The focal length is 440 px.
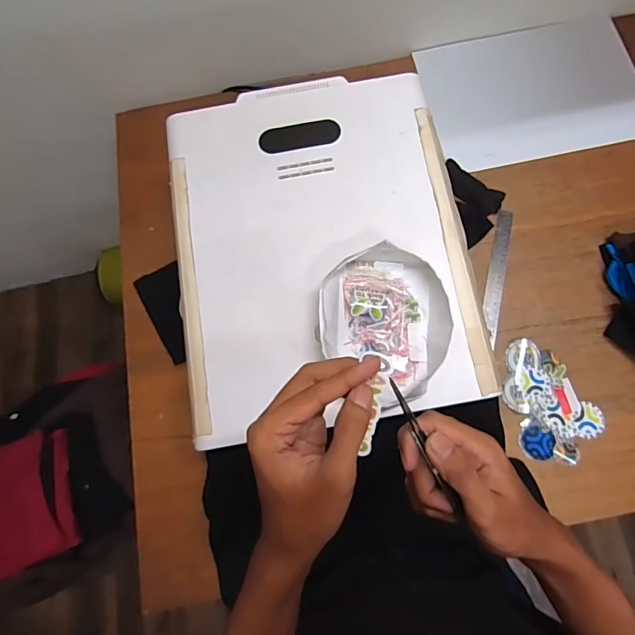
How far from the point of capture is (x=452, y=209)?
62.3 cm

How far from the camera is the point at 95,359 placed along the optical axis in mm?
1702

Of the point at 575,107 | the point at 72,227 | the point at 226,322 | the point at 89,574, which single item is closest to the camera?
the point at 226,322

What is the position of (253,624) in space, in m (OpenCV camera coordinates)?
(-0.041, 0.201, 0.304)

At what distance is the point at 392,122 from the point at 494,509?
544 mm

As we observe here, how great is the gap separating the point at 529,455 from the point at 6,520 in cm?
92.4

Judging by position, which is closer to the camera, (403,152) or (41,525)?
(403,152)

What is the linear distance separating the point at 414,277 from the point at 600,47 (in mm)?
690

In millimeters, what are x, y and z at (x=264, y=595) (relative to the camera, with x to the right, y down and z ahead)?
(-34, 181, 301)

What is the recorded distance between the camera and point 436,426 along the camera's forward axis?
32.2 centimetres

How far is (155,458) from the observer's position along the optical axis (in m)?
0.732

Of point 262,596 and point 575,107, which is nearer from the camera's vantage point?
point 262,596

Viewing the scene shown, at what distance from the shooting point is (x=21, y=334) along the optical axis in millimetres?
1725

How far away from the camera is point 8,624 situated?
1408mm

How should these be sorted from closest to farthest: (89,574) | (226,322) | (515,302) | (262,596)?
(262,596) < (226,322) < (515,302) < (89,574)

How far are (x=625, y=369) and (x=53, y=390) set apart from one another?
1.179 m

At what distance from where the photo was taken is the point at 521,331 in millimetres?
739

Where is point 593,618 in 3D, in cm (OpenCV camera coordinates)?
(20.4, 22.1, 32.5)

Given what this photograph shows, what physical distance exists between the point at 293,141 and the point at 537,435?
23.38 inches

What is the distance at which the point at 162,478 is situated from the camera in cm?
72.8

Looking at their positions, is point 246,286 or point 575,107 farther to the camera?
point 575,107

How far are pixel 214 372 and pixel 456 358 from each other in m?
0.318

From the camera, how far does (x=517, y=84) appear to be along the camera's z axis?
88.2cm
